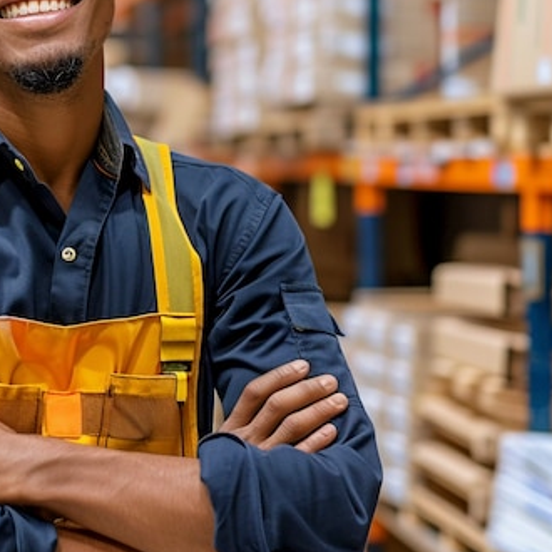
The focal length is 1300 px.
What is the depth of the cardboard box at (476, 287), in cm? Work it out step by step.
Edges: (432, 287), (520, 293)
Physical size ≈ 28.7 cm
Size in the image = √((520 - 432)² + (293 - 287)²) = 88 px
Distance = focal length · physical size / size in the image = 1300 · 28.7 / 88 = 424.0 cm
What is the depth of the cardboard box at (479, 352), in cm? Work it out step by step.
Edges: (431, 336), (525, 358)
Physical size ≈ 30.2 cm
Size in the image = √((525 - 431)² + (358 - 336)²) = 97 px
Distance = focal length · physical size / size in the image = 1300 · 30.2 / 97 = 404.7 cm
